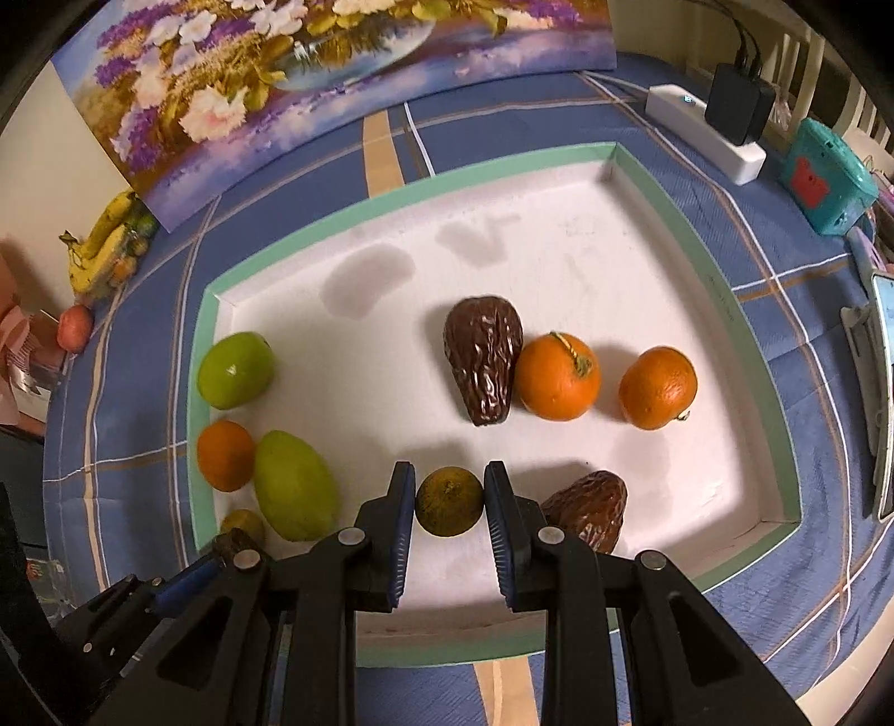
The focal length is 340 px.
Dragging the pear-shaped green fruit at x=296, y=490 to the right in the image: toward the centre or away from the centre?
1. toward the centre
2. away from the centre
1
The pear-shaped green fruit at x=296, y=490 would end up on which side, left or right, if the picture were turned through 360°?
1. right
2. left
2
